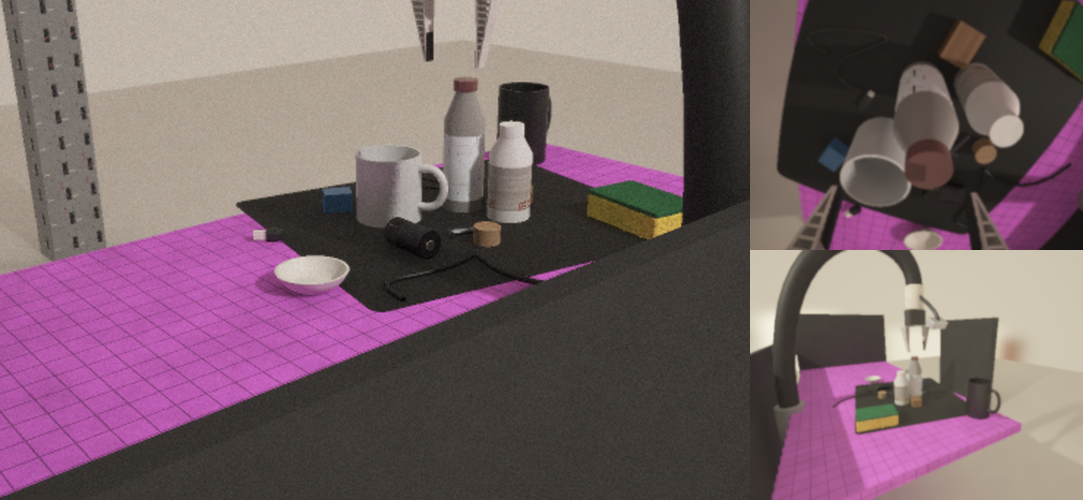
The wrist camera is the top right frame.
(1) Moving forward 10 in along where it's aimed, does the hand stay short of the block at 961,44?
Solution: no
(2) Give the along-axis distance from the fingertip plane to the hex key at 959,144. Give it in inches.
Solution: about 6.8 in
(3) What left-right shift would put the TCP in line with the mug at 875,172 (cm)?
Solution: 4.7 cm to the left
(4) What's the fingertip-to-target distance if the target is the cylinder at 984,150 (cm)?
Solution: about 20.9 cm
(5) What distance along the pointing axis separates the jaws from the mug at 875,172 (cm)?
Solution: about 15.6 cm
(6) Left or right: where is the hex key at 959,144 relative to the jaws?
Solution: right
